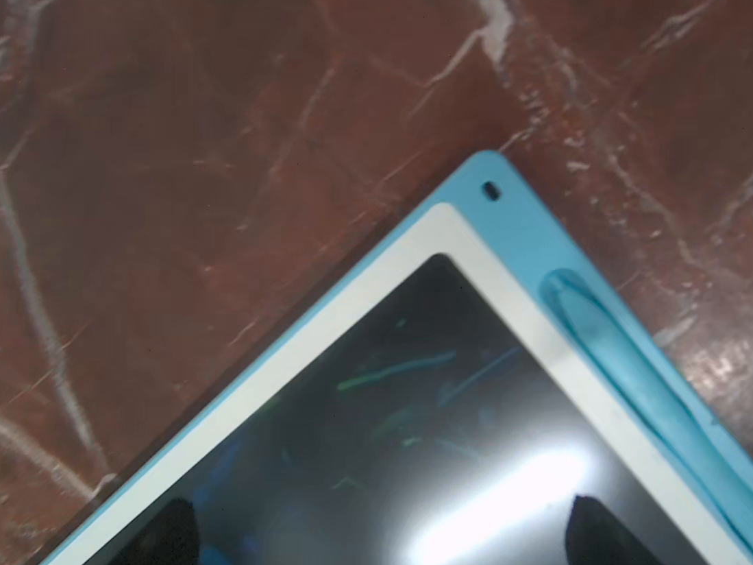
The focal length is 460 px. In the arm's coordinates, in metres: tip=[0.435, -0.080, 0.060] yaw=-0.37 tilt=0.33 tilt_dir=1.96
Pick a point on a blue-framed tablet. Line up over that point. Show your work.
Blue-framed tablet: at (470, 394)
Where the gripper would land: (415, 411)
Offset right in the picture ≈ 0.015 m
Offset up in the picture ≈ 0.007 m
Picture right, in the arm's axes = (cos(yaw), sin(yaw)) = (cos(-0.37), sin(-0.37)) = (0.932, -0.362)
Picture up, in the arm's axes = (-sin(yaw), cos(yaw)) = (0.362, 0.932)
Move = offset right × picture right + offset up × picture up = 0.015 × (0.932, -0.362) + 0.007 × (0.362, 0.932) = (0.017, 0.001) m
Target = tip + move = (0.435, -0.080) + (0.017, 0.001) = (0.452, -0.079) m
Distance to move = √(0.017² + 0.001²) = 0.017 m
Lined up already (within 0.02 m)? 0.017 < 0.02, so yes
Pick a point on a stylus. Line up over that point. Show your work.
Stylus: at (589, 323)
Where the gripper would land: (415, 411)
Offset right in the picture ≈ 0.044 m
Offset up in the picture ≈ 0.031 m
Picture right, in the arm's axes = (cos(yaw), sin(yaw)) = (cos(-0.37), sin(-0.37)) = (0.932, -0.362)
Picture up, in the arm's axes = (-sin(yaw), cos(yaw)) = (0.362, 0.932)
Move = offset right × picture right + offset up × picture up = 0.044 × (0.932, -0.362) + 0.031 × (0.362, 0.932) = (0.052, 0.013) m
Target = tip + move = (0.435, -0.080) + (0.052, 0.013) = (0.487, -0.067) m
Distance to move = √(0.052² + 0.013²) = 0.054 m
Lined up already (within 0.02 m)? 0.054 ≥ 0.02, so no
